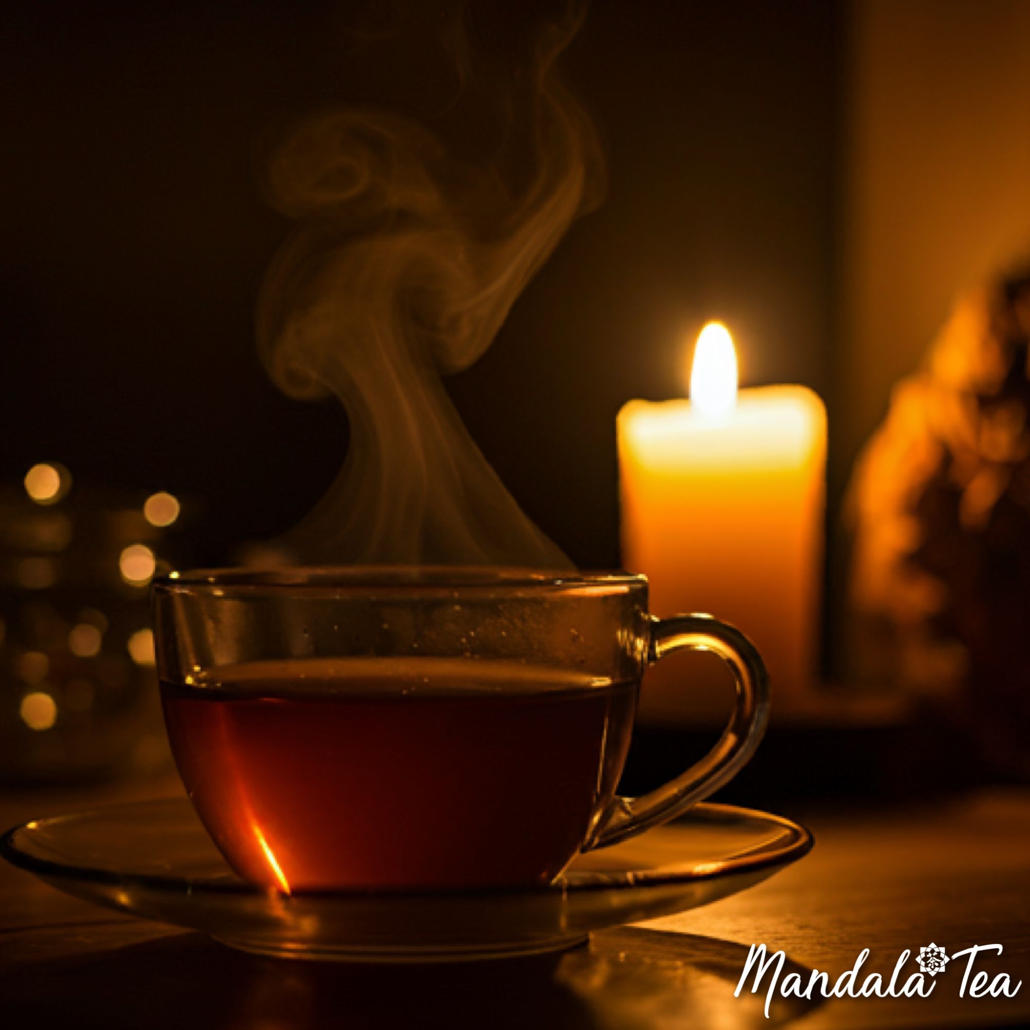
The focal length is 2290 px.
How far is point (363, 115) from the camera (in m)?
0.77
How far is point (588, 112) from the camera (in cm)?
82.7
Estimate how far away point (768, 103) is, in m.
0.85
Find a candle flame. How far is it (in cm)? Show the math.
Pixel: (714, 372)
Edge pixels: (713, 417), (715, 322)
Apparent span = sqrt((715 - 713)^2 + (417 - 322)^2) = 95 px
Physical span ≈ 2.7 cm
Distance from the camera = focal length * physical span / apparent span = 2290 * 2.7 / 95 = 65.1 cm
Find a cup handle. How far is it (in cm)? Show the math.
Pixel: (726, 744)
Edge pixels: (633, 835), (738, 629)
Apparent span = sqrt((738 - 633)^2 + (835 - 629)^2) = 231 px
Physical span ≈ 4.5 cm
Distance from the camera = focal length * physical span / apparent span = 2290 * 4.5 / 231 = 44.6 cm
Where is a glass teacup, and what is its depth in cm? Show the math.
Pixel: (422, 720)
Edge pixels: (167, 720), (764, 720)
Apparent span = 764 - 167 = 597 px
Physical span ≈ 11.3 cm
Distance from the camera = focal length * physical span / apparent span = 2290 * 11.3 / 597 = 43.3 cm
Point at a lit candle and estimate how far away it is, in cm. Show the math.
Pixel: (726, 520)
Edge pixels: (717, 322), (726, 708)
Apparent span = sqrt((726 - 717)^2 + (708 - 322)^2) = 386 px
Physical span ≈ 10.9 cm
Distance from the camera = focal length * physical span / apparent span = 2290 * 10.9 / 386 = 64.7 cm
